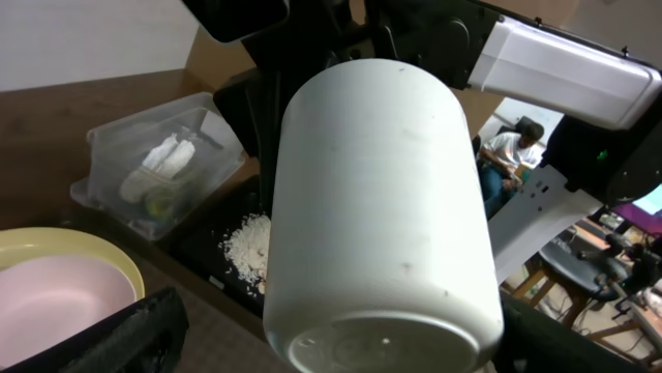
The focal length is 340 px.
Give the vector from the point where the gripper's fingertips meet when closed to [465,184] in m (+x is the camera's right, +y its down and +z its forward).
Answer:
(0.040, -0.034, 0.003)

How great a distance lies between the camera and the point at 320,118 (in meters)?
0.11

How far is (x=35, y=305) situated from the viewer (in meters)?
0.33

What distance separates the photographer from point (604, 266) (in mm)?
1815

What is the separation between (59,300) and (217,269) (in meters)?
0.18

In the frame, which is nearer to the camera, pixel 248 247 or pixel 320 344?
pixel 320 344

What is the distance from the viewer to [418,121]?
102 millimetres

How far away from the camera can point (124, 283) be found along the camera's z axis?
347 millimetres

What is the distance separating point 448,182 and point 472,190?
0.038ft

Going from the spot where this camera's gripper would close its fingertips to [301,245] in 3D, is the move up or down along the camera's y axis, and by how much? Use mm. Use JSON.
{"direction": "up", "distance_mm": 19}

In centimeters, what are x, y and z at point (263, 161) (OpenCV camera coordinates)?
(-2.9, -1.0, 13.6)

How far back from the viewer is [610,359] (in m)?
0.06

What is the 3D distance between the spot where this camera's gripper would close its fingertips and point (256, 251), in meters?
0.48

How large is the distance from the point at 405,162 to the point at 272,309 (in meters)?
0.05

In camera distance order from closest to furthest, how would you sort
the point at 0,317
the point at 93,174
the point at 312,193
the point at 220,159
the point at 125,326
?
1. the point at 125,326
2. the point at 312,193
3. the point at 0,317
4. the point at 93,174
5. the point at 220,159

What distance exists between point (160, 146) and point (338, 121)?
23.35 inches

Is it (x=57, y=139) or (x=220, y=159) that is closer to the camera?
(x=57, y=139)

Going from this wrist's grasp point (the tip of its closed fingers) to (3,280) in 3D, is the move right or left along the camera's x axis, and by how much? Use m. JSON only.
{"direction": "left", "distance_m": 0.297}

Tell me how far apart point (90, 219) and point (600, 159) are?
59.7 centimetres

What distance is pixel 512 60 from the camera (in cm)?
25.7

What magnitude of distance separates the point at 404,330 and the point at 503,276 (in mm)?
401

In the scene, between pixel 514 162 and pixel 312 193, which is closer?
pixel 312 193

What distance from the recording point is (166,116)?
58.1cm

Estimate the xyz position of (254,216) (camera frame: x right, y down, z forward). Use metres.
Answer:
(-0.145, 0.053, 0.617)

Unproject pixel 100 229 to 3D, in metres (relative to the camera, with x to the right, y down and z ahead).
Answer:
(-0.304, 0.055, 0.434)

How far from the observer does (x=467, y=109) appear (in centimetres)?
88.2

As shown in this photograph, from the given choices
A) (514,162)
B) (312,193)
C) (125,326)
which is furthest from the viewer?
(514,162)
